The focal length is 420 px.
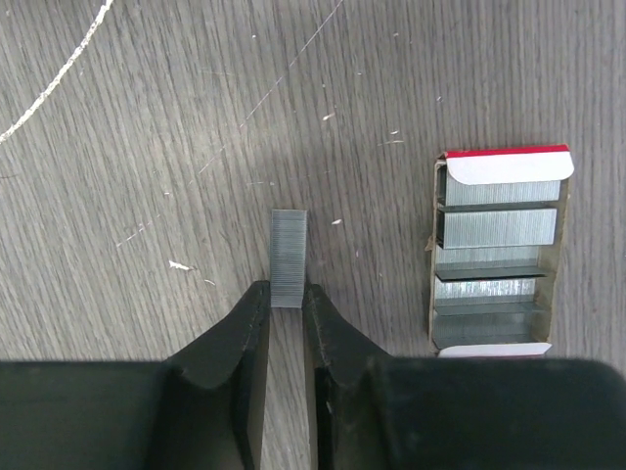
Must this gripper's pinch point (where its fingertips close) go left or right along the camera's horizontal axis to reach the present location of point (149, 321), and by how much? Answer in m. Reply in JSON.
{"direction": "left", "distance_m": 0.050}

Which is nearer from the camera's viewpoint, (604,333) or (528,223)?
(528,223)

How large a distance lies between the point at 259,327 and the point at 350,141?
0.219 feet

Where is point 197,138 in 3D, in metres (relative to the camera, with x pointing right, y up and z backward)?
(-0.038, 0.031, -0.136)

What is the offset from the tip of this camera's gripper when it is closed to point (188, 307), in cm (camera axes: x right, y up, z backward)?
(-3.5, -0.7, -0.3)

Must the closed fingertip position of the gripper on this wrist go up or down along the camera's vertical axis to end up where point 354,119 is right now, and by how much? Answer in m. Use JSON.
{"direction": "up", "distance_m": 0.057}

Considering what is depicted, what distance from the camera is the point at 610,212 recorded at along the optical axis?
14.8cm

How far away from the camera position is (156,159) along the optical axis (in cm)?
13.7

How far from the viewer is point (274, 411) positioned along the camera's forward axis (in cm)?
16.5

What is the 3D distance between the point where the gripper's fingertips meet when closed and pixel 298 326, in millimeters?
16

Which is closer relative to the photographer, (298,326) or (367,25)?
(367,25)

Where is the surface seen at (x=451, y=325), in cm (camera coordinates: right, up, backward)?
(4.8, -3.2, -15.0)

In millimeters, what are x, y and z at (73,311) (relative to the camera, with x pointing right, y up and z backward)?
(-88, -28, -150)

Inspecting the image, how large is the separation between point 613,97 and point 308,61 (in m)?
0.097

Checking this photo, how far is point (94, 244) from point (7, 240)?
3.1 centimetres

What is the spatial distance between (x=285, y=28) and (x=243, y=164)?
0.142 ft

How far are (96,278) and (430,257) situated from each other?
0.391ft

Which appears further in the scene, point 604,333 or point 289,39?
point 604,333

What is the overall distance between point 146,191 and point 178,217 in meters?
0.014

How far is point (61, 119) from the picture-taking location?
133 millimetres

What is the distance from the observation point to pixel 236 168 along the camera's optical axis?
0.139m

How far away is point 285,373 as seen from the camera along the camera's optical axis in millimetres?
160

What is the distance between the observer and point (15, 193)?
13.8cm

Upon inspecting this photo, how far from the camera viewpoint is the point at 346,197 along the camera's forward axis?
14.3 cm

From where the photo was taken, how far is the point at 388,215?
14.6cm
